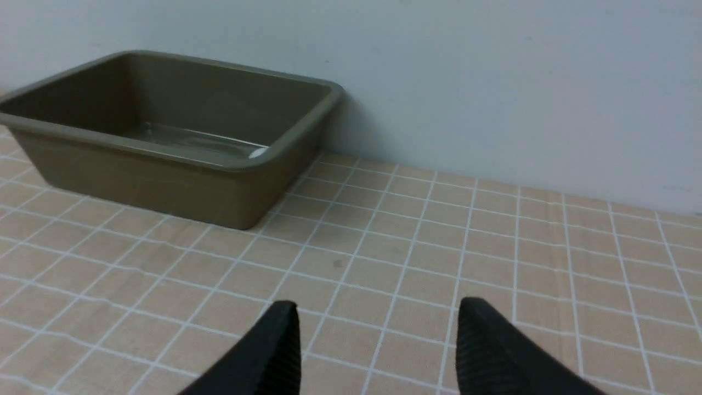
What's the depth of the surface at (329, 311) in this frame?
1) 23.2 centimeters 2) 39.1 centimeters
2
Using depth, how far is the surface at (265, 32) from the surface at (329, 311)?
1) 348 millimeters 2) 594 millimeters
1
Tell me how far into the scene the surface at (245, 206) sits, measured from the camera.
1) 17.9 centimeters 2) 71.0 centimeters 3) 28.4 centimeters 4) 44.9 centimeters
4
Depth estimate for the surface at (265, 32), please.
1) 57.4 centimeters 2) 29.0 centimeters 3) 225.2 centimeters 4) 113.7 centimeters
1
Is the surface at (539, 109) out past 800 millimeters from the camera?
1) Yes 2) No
2
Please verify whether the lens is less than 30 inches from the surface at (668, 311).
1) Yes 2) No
1
